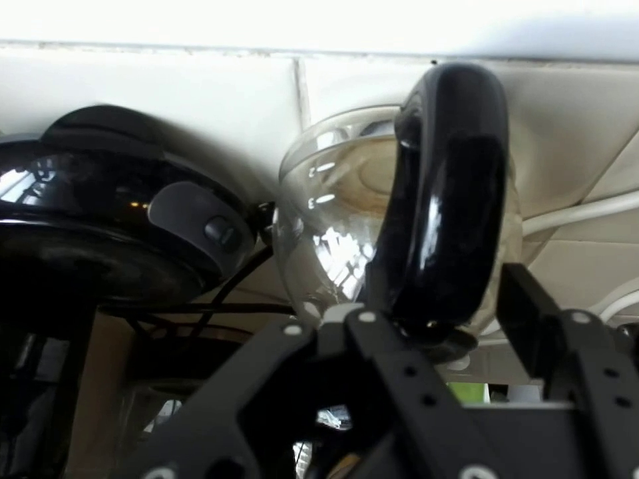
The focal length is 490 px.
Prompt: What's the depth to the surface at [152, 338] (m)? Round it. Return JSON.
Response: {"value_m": 0.58}

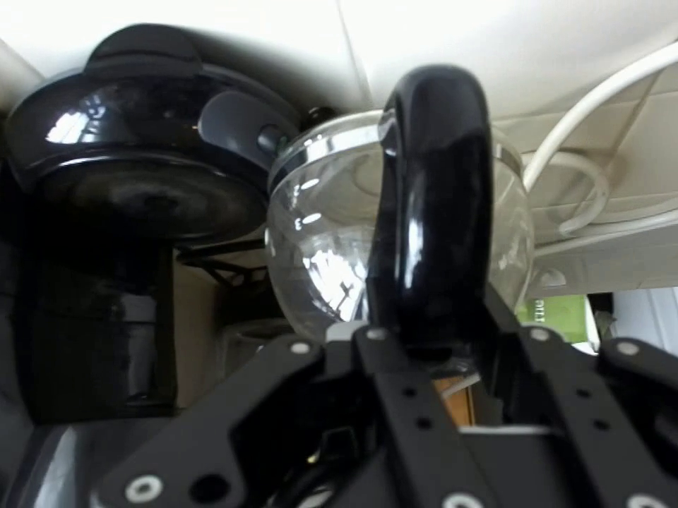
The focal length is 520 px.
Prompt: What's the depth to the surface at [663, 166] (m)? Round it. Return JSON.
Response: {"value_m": 0.39}

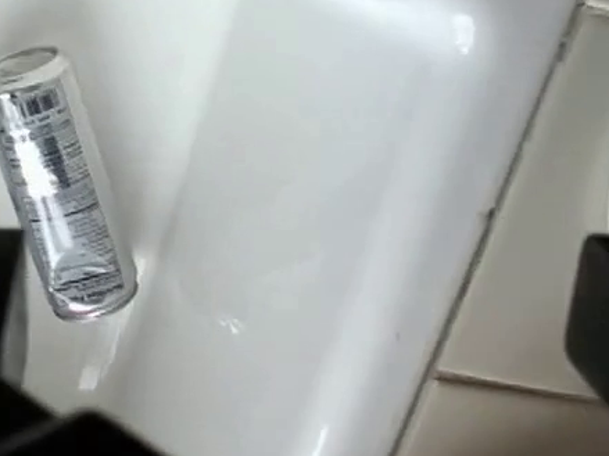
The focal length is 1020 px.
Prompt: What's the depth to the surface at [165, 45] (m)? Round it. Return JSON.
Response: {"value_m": 0.52}

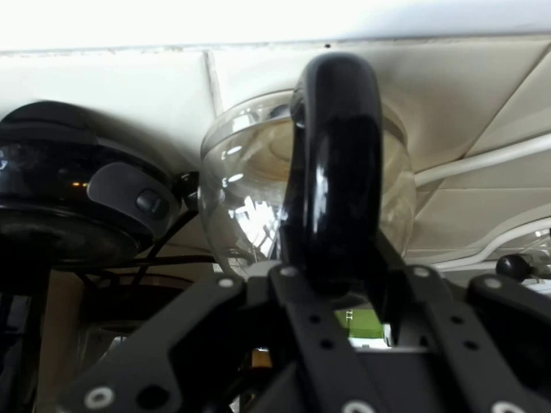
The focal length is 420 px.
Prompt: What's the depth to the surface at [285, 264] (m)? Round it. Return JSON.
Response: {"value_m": 0.13}

